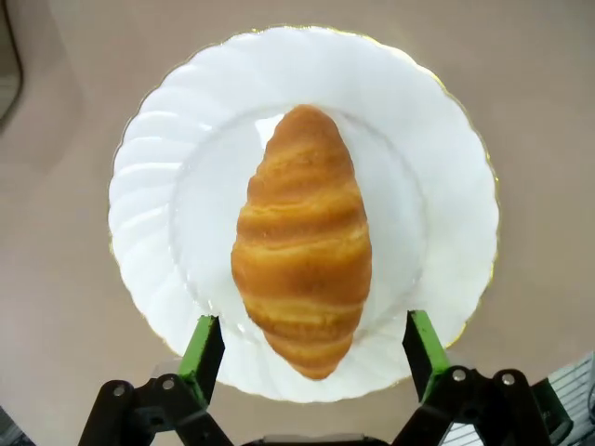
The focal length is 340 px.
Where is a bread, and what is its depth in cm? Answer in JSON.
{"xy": [302, 248], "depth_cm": 14.0}
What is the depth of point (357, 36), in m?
0.14
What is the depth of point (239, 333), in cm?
20.2
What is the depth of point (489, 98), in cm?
15.0
